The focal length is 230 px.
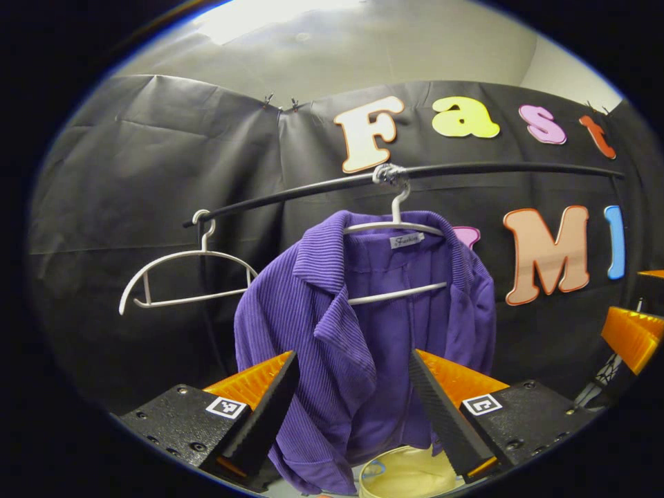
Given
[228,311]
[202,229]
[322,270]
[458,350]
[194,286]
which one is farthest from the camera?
[228,311]

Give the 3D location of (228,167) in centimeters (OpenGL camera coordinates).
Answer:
(-32.4, 28.3, -58.9)

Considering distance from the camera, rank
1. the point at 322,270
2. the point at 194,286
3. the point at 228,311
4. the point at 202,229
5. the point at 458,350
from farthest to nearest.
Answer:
the point at 228,311, the point at 194,286, the point at 202,229, the point at 458,350, the point at 322,270

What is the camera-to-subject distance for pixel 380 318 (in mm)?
255

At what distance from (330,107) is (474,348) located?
993mm

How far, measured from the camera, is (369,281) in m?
0.268

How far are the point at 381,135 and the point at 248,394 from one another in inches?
29.97

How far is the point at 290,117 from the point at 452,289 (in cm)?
98.5

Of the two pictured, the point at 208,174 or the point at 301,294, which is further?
the point at 208,174

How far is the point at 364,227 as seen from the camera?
0.804 feet

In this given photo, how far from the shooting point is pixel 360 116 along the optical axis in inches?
25.95

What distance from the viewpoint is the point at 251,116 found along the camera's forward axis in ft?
2.218

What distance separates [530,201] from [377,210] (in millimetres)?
455

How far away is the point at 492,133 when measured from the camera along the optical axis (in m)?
0.463

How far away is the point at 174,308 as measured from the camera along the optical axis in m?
0.400

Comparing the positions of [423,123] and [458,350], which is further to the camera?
[423,123]

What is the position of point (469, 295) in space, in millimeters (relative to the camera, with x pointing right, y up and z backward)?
(186, -72, -253)

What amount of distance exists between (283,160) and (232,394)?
87.1cm

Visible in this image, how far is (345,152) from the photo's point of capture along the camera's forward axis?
0.686 metres

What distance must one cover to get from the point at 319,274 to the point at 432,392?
12.9 centimetres

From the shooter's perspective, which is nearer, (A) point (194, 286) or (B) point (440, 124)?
(A) point (194, 286)

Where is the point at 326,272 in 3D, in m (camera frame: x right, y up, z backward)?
(-0.005, -0.022, -0.181)

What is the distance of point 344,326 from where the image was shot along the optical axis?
17.0 centimetres
